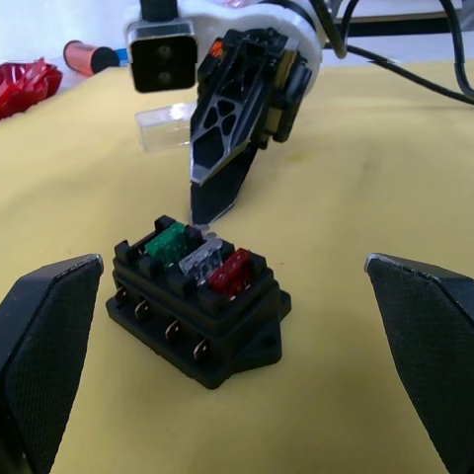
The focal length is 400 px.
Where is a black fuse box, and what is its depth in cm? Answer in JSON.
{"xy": [213, 325], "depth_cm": 13.3}
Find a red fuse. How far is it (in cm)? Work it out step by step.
Pixel: (231, 278)
Edges: (217, 292), (249, 260)
Size in pixels = √((249 − 217)² + (292 − 260)²) = 45 px
Physical size ≈ 1.6 cm
Distance = focal length × physical size ÷ size in pixels = 400 × 1.6 ÷ 45 = 14.2 cm
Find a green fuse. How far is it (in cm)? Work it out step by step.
Pixel: (168, 247)
Edges: (155, 257), (184, 236)
Size in pixels = √((184 − 155)² + (257 − 236)²) = 36 px
Physical size ≈ 1.4 cm
Distance = focal length × physical size ÷ size in pixels = 400 × 1.4 ÷ 36 = 15.6 cm
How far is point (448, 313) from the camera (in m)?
0.07
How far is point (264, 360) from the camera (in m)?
0.14
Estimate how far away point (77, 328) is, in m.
0.09
